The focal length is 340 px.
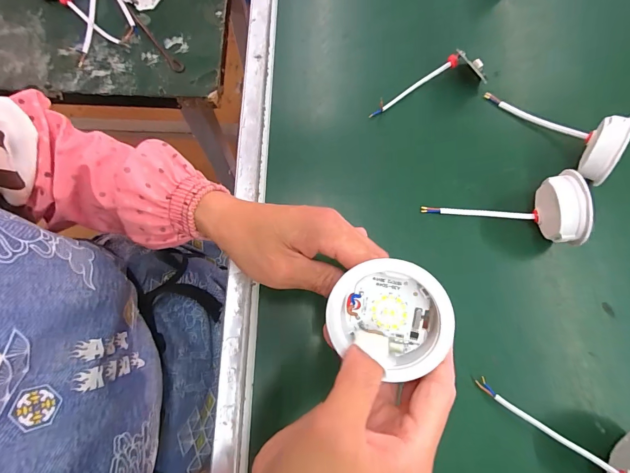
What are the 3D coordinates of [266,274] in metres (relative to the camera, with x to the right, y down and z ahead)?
(-0.033, 0.026, 0.238)

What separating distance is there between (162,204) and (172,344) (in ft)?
0.558

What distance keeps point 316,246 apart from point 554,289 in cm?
27.6

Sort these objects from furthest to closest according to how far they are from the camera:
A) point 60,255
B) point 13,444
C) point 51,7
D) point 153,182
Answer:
point 51,7
point 153,182
point 60,255
point 13,444

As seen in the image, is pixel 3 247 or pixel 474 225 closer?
pixel 3 247

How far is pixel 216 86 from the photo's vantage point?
0.434 m

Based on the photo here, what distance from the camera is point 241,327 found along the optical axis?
12.90 inches

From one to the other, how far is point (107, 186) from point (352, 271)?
0.217 meters

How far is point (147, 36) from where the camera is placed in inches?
17.34

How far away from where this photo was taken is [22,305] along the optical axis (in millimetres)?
191

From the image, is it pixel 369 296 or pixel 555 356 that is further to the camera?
pixel 555 356

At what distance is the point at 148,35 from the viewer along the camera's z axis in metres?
0.440

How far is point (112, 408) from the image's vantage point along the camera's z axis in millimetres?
236

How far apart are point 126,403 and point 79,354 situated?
5.7 cm

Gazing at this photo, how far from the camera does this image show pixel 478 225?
0.367 metres

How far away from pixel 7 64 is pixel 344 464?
572 millimetres

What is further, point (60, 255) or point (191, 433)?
point (191, 433)

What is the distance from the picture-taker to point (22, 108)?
0.944ft

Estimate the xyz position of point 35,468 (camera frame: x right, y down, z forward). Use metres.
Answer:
(-0.153, 0.127, 0.188)

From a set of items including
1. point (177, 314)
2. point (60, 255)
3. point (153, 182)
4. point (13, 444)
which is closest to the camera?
point (13, 444)

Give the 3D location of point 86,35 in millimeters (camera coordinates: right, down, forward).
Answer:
(-288, -253, 434)

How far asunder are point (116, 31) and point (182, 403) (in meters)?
0.450

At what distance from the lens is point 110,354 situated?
0.248 metres
